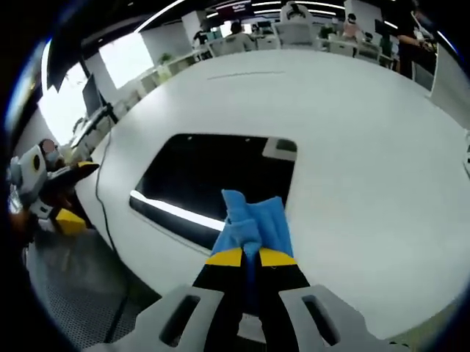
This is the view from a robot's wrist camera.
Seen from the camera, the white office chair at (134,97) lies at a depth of 3.277 m.
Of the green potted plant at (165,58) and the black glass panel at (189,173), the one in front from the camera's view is the black glass panel.
